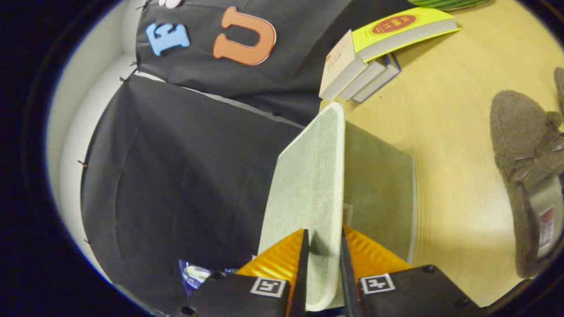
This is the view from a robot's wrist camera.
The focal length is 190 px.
The spot at pixel column 416, row 247 sits 19.5 cm from the camera.
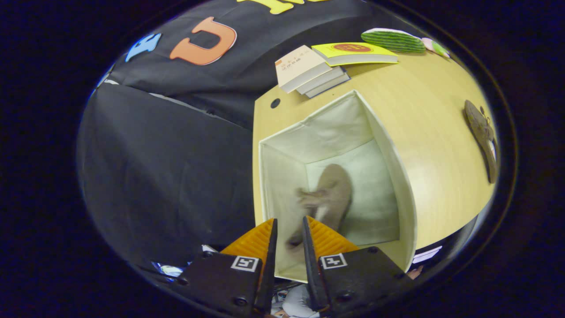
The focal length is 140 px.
The spot at pixel column 209, row 212 sits 71.9 cm from the camera.
